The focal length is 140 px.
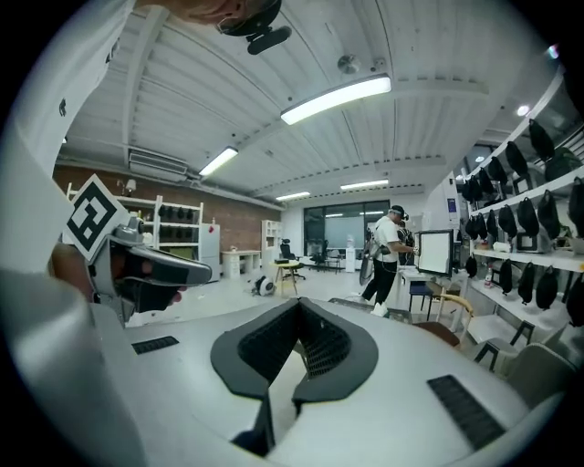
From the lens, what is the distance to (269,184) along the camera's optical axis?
4.18 metres

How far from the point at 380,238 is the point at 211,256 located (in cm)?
366.3

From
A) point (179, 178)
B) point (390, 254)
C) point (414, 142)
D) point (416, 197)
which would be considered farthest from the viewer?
point (416, 197)

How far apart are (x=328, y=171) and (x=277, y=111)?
6.690 feet

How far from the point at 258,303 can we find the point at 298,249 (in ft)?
11.48

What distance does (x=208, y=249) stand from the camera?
3086mm

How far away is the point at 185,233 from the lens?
2605mm

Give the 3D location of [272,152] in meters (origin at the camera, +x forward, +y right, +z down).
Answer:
(2.538, -0.525, -1.613)

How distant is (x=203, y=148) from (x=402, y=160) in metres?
4.09

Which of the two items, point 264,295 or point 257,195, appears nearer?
point 264,295

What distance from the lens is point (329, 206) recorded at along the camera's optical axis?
210.09 inches

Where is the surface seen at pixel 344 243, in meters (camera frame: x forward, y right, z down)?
(5.007, 1.726, 0.435)

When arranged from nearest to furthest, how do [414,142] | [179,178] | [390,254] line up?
1. [390,254]
2. [414,142]
3. [179,178]

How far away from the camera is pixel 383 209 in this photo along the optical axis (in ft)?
14.34

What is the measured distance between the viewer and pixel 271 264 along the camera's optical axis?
7.947ft

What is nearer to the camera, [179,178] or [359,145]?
[359,145]

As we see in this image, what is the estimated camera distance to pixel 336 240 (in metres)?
5.17

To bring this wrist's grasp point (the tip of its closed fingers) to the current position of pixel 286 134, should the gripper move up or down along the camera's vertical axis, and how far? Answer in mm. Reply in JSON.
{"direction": "up", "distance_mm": 1707}

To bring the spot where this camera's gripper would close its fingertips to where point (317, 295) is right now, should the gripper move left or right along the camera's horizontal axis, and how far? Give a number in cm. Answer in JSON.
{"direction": "right", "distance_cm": 38.6}

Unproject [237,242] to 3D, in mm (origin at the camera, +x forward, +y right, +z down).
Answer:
(4470, -2069, 334)

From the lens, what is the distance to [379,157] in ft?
8.12

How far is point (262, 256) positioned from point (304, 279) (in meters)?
2.20

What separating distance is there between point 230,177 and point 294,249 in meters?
3.64

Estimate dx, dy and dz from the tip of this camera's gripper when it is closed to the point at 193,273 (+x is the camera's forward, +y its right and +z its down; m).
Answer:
(0.033, -0.119, -0.004)

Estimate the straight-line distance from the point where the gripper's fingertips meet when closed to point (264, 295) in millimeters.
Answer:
2808

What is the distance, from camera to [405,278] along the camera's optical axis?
1294 millimetres
